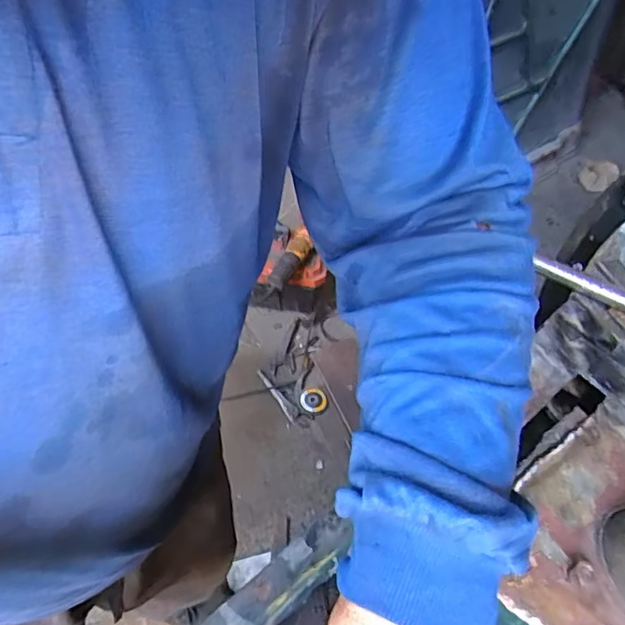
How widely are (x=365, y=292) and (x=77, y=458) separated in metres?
0.18

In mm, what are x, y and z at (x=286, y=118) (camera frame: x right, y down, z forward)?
(-14, -103, 284)

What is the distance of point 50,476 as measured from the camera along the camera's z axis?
27.3cm

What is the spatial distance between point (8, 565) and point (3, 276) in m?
0.19

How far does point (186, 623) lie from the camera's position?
111.2 centimetres

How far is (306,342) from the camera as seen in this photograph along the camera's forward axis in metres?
1.69

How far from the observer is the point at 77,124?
19.0 cm

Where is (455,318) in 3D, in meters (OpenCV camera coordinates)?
(0.070, 0.003, 0.261)

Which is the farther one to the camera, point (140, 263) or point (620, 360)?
point (620, 360)

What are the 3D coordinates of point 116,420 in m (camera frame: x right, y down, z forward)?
(-0.106, 0.059, 0.290)

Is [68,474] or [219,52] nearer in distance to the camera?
[219,52]

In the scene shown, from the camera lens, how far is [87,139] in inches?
7.65

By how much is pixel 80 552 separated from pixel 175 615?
0.92m

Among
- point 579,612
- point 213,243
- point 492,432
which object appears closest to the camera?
point 492,432

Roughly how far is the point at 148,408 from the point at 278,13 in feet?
0.70

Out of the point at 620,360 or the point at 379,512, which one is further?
the point at 620,360

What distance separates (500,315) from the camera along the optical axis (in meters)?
0.27

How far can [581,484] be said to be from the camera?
36.5 centimetres

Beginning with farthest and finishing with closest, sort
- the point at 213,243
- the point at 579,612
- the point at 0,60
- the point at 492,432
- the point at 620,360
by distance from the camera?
1. the point at 620,360
2. the point at 579,612
3. the point at 213,243
4. the point at 492,432
5. the point at 0,60

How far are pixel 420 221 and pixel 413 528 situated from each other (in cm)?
16.6

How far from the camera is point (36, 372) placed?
0.24 metres

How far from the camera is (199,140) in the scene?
0.23 meters

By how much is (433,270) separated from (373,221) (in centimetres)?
4.9
